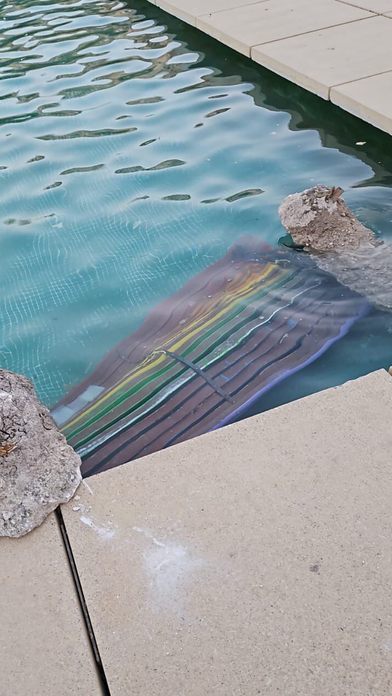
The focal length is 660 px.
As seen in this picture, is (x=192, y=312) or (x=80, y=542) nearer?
(x=80, y=542)

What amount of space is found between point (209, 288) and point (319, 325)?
695 mm

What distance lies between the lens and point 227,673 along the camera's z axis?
174cm

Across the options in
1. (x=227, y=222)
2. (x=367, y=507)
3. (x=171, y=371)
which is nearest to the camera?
(x=367, y=507)

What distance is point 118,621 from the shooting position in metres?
1.89

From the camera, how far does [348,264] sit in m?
3.53

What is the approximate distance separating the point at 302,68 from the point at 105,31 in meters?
2.97

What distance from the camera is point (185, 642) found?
1.81 m

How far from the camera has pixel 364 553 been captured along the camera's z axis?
1981mm

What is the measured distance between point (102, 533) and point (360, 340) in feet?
5.21

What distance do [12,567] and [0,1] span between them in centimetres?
855

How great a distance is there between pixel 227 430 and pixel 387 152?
2.87 meters

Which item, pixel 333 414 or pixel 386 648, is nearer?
pixel 386 648

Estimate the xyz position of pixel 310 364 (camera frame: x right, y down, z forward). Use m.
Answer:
(0.52, 0.08, 3.01)

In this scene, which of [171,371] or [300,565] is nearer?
[300,565]

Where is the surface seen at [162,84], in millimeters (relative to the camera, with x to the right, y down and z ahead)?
(-298, -2362, 6059)

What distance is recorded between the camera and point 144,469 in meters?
2.37

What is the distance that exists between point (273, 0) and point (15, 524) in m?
6.43

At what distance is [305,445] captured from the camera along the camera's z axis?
93.1 inches

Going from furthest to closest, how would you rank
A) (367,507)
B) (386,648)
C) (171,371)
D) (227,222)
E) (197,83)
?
(197,83) → (227,222) → (171,371) → (367,507) → (386,648)

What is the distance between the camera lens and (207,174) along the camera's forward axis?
4.73 metres

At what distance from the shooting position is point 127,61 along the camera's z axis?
21.6ft

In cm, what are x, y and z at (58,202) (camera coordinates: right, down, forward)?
(-94, -100, 457)
